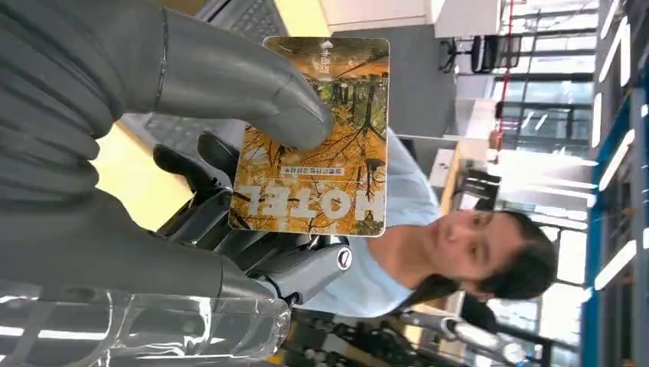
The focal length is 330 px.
The z-distance from the camera to the spot at pixel (459, 252) is 62.0 centimeters.
The z-distance from the camera to the spot at pixel (109, 163) is 41.6 centimeters.
The z-distance from the camera to the spot at pixel (470, 228) is 61.9 centimeters.
The z-distance from the camera to the spot at pixel (139, 202) is 45.8 centimeters.
The z-distance from the camera to the spot at pixel (430, 248) is 66.4 centimeters.
The z-distance from the camera to the spot at pixel (477, 229) is 61.2 centimeters.
